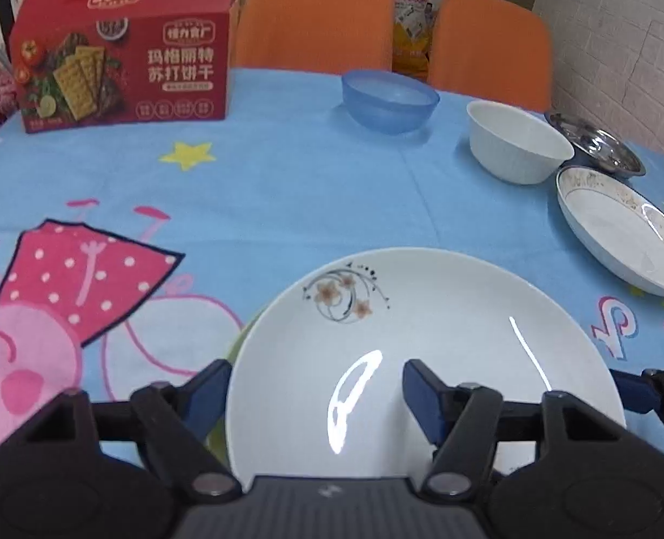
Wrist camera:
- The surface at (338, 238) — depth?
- roughly 25.4 centimeters
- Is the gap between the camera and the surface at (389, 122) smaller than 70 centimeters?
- yes
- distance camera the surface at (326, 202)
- roughly 28.0 centimeters
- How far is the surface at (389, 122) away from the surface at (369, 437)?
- roughly 28.6 centimeters
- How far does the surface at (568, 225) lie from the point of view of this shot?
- roughly 31.2 centimeters
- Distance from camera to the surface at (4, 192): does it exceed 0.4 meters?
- no
